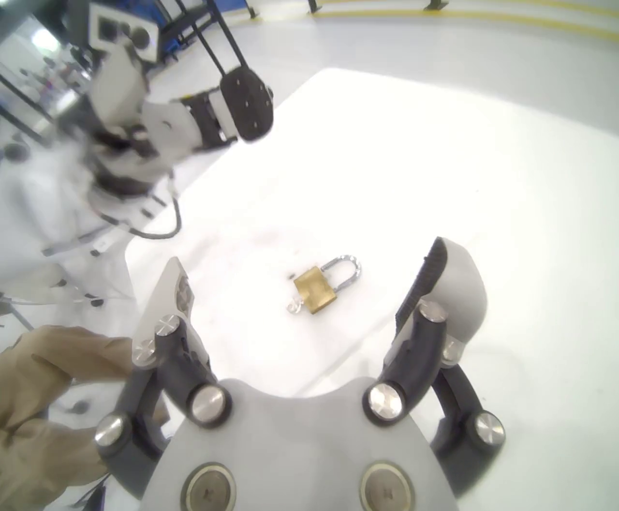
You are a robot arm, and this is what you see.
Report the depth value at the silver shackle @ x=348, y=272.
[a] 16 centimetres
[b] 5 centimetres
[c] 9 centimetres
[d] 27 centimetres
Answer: [d] 27 centimetres
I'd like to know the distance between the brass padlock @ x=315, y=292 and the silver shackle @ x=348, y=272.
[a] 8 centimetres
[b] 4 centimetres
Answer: [b] 4 centimetres
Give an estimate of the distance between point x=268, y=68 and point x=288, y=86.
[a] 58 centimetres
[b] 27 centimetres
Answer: [a] 58 centimetres
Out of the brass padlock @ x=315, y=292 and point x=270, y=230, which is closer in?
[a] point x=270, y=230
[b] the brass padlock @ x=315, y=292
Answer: [b] the brass padlock @ x=315, y=292
